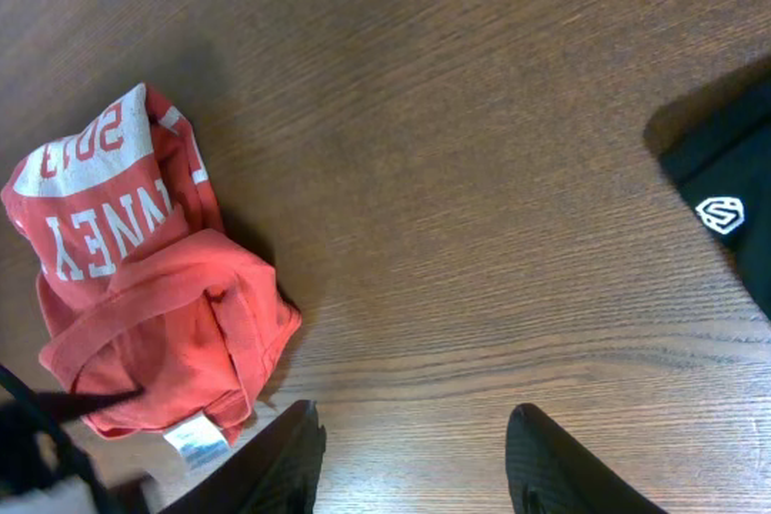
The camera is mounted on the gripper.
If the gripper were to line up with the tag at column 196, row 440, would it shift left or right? left
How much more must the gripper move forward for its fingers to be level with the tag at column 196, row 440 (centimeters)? ~16.2 centimeters
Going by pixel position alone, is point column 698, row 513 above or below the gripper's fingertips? below
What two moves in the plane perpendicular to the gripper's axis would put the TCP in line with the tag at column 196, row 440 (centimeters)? left: 14.9 centimeters / down: 17.5 centimeters
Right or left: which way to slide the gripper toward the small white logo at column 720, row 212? right
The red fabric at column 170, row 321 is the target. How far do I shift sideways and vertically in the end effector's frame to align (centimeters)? left: 14.7 centimeters / down: 8.1 centimeters
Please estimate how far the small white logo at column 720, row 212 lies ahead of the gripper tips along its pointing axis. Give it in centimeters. ~10.8 centimeters
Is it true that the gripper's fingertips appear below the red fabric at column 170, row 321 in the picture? yes
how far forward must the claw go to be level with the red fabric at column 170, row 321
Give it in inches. ~6.4 inches
